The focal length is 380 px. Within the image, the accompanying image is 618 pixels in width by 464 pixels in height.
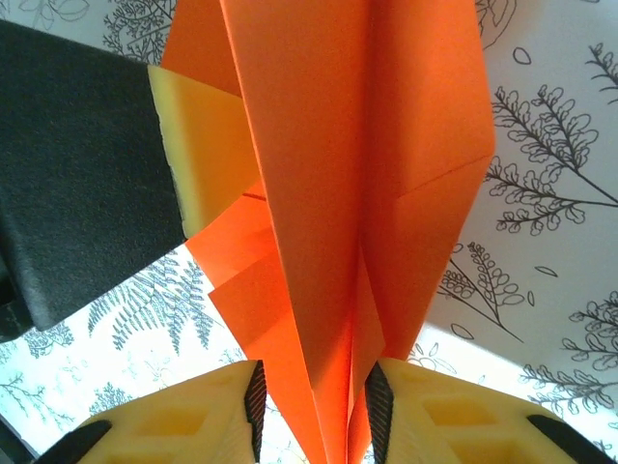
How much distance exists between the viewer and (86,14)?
15.0 cm

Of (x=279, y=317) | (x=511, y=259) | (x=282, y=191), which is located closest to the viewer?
(x=282, y=191)

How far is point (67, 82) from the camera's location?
6.6 centimetres

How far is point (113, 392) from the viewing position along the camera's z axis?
0.201 m

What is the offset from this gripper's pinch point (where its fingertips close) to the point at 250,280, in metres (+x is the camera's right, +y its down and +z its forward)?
(-0.020, -0.020, 0.025)

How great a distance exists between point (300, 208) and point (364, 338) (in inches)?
1.48

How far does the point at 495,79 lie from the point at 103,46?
145 mm

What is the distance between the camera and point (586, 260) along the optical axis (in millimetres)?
87

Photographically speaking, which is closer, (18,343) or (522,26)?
(522,26)

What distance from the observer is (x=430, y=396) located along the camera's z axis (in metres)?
0.070

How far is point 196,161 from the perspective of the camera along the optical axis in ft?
0.260

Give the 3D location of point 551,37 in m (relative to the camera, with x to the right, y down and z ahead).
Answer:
(0.053, -0.043, 0.082)

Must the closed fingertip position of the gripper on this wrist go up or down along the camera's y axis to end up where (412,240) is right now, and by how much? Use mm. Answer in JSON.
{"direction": "up", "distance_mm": 34}

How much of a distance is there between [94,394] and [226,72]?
20.4cm

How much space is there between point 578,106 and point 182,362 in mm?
167

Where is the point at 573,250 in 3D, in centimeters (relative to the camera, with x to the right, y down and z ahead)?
(6.2, 0.5, 8.8)

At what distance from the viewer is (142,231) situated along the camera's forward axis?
7.7 centimetres

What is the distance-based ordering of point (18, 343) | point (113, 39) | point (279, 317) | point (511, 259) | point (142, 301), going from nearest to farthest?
point (511, 259) → point (279, 317) → point (113, 39) → point (142, 301) → point (18, 343)

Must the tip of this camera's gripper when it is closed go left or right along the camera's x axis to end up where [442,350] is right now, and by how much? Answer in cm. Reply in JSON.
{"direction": "right", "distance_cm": 3.7}

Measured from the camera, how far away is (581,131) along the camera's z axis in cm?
8.3

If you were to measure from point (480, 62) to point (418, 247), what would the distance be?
41mm

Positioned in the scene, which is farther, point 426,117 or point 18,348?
point 18,348

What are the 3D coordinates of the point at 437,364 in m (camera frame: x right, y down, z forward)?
(0.037, 0.039, 0.110)

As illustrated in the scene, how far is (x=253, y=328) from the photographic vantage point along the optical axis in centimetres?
12.2

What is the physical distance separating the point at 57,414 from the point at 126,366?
0.099 metres

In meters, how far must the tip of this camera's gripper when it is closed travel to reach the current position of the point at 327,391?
0.006
